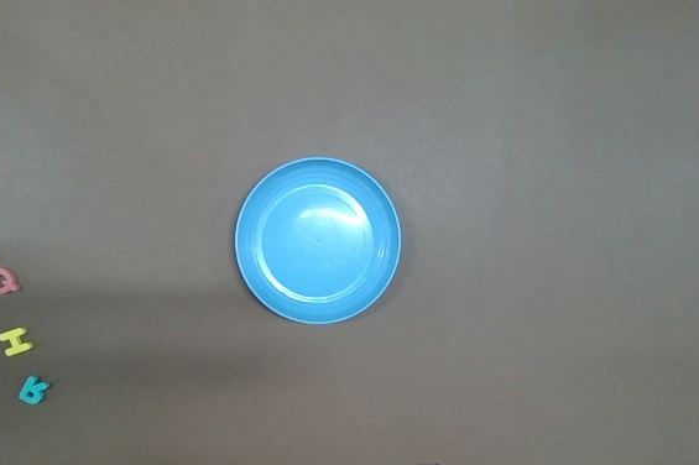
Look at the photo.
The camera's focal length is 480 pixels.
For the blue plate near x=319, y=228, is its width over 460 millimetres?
No.

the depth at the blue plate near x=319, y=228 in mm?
Around 587 millimetres.

